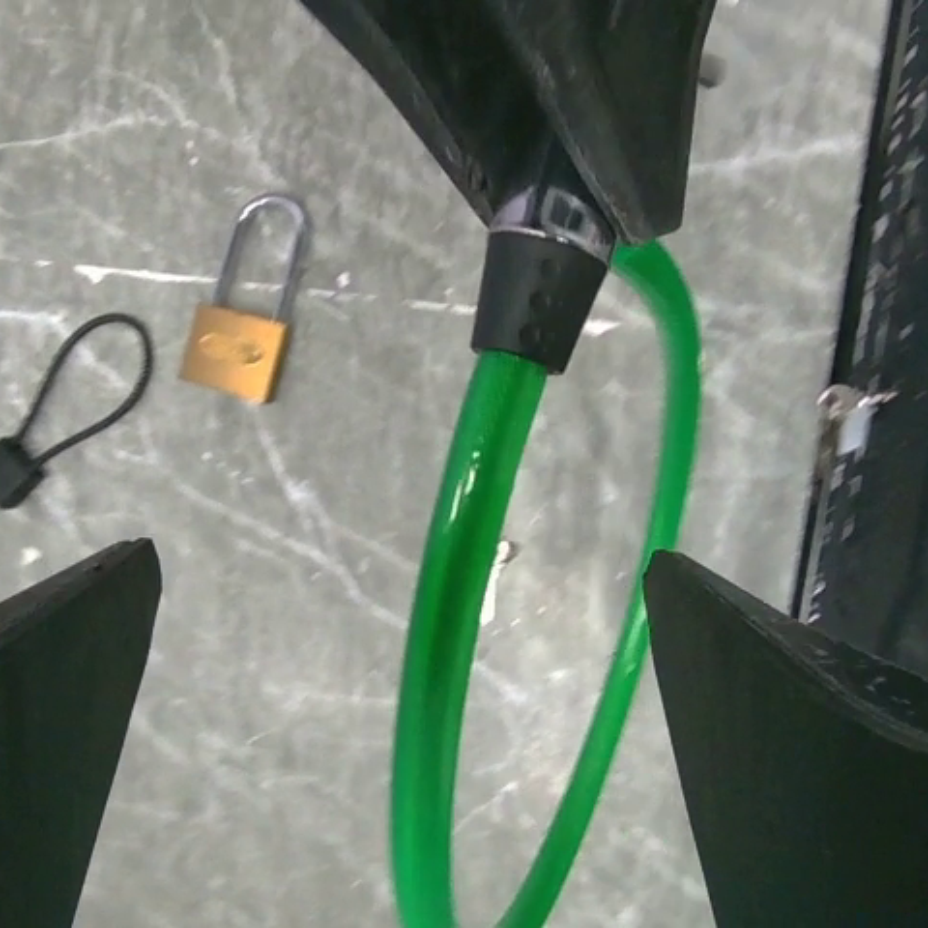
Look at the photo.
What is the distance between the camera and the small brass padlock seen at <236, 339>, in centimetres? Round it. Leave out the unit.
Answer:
46
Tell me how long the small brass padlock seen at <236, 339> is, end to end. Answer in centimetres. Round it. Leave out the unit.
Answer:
12
